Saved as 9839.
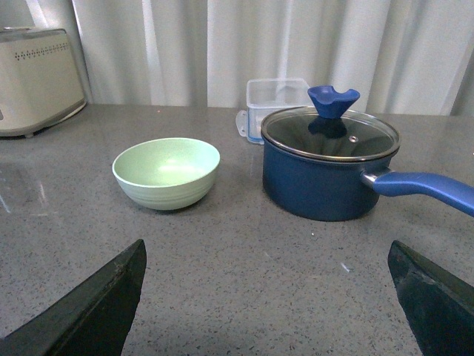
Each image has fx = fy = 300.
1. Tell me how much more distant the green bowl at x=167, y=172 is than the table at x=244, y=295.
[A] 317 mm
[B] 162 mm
B
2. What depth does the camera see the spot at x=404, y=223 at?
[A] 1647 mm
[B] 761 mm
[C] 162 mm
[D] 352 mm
D
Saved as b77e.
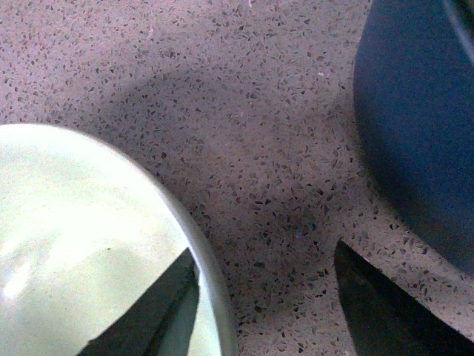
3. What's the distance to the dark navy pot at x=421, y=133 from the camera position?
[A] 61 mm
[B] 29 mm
A
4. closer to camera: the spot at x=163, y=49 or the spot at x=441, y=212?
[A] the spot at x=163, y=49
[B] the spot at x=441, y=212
B
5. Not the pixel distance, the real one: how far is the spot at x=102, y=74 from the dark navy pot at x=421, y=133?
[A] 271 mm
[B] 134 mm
B
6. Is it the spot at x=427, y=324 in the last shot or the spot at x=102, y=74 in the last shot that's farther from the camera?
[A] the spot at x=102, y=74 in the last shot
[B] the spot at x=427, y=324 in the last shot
A
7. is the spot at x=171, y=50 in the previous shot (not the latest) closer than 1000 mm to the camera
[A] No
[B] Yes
B
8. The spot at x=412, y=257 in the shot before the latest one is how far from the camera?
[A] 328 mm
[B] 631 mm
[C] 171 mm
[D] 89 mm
D
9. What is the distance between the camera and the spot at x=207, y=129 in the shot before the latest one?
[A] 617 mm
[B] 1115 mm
A
